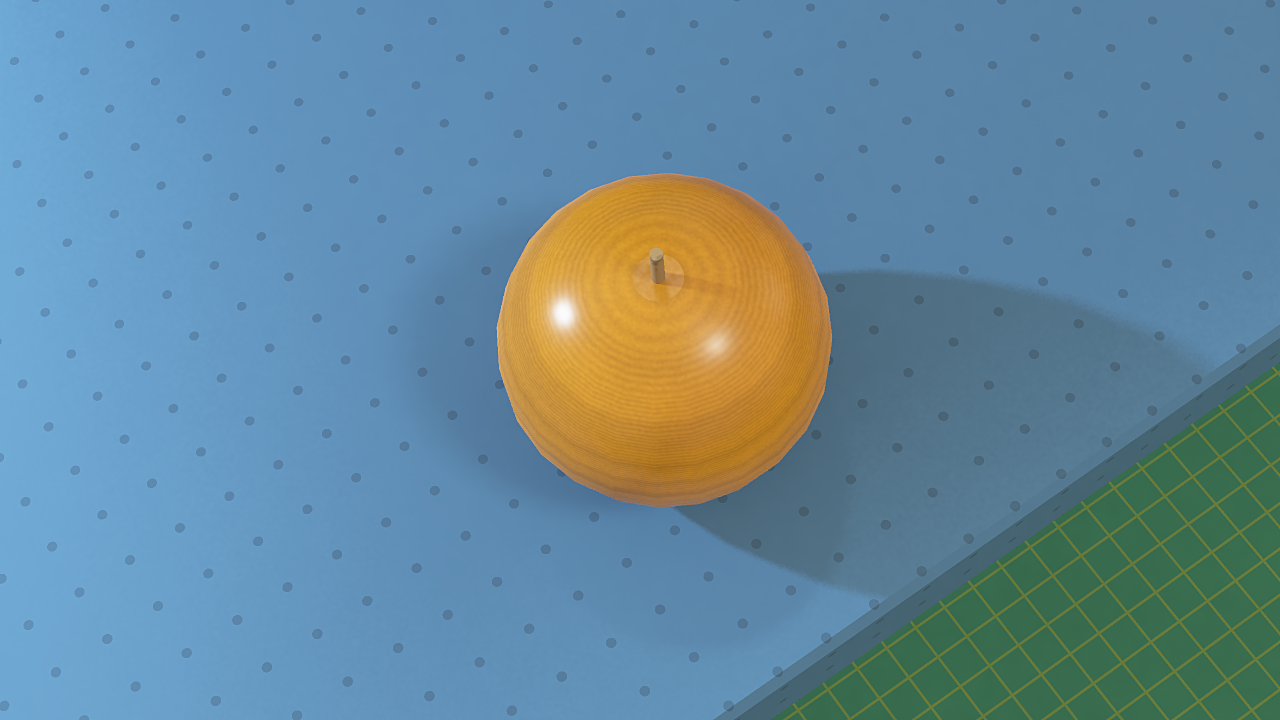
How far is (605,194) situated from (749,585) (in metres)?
0.085

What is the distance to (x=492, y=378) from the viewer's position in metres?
0.423

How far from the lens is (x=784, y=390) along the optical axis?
371 millimetres

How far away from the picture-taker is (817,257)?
1.410 feet

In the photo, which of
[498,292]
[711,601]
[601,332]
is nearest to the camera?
[601,332]

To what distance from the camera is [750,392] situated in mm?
366

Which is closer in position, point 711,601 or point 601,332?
point 601,332

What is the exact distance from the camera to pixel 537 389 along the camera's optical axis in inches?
14.67

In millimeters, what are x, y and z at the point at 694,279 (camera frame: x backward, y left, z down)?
(-364, -10, -15)

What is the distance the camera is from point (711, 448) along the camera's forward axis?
1.209ft

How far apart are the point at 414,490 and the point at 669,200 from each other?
0.087m

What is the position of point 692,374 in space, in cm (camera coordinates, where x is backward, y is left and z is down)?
(-36.2, -0.9, 0.3)

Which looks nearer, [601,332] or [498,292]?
[601,332]

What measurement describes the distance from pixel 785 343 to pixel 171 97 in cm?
16.5

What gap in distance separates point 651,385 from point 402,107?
11.9 centimetres

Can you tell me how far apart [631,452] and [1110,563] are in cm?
74.6

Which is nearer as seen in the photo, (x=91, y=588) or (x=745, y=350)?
(x=745, y=350)

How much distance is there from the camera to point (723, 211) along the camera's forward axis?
0.374m

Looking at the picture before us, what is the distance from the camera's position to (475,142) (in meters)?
0.444

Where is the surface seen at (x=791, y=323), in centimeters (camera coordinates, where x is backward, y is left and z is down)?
(-37.0, -2.8, -0.7)

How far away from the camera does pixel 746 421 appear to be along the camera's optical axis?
36.8 cm

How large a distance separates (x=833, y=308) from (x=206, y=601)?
0.468ft

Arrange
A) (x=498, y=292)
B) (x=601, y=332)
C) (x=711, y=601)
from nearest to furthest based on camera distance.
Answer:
(x=601, y=332)
(x=711, y=601)
(x=498, y=292)
